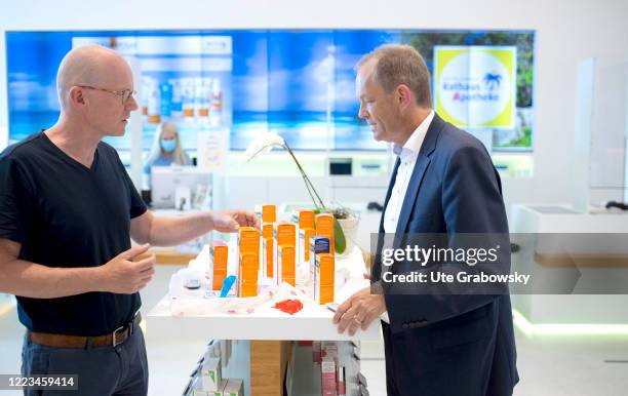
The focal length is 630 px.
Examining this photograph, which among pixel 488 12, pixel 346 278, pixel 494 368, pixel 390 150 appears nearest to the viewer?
pixel 494 368

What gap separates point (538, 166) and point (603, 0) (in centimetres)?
191

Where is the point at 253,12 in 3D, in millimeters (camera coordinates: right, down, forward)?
(-660, -2038, 6969)

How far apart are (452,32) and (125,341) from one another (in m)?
5.86

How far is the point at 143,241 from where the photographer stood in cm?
241

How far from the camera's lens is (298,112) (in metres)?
7.25

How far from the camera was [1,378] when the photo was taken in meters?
2.58

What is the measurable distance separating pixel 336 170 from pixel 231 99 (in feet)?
6.54

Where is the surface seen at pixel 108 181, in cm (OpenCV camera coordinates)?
(-67, -5, 205)

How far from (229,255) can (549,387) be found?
261 cm

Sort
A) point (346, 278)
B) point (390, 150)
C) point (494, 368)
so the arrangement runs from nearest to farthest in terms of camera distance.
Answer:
point (494, 368)
point (346, 278)
point (390, 150)

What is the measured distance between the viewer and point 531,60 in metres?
7.01

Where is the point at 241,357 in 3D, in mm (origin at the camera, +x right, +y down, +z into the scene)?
(-302, 665, 2641)

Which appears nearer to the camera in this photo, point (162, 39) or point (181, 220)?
point (181, 220)

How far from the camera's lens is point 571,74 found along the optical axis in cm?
697

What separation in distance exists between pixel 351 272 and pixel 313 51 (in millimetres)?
5087

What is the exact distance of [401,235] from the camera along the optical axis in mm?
1874

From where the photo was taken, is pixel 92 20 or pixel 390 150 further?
pixel 92 20

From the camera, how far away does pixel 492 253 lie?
1.68 m

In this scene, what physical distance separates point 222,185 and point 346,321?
432 centimetres

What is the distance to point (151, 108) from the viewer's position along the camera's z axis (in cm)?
726

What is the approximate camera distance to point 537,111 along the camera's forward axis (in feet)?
23.1

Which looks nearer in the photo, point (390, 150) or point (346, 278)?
point (346, 278)
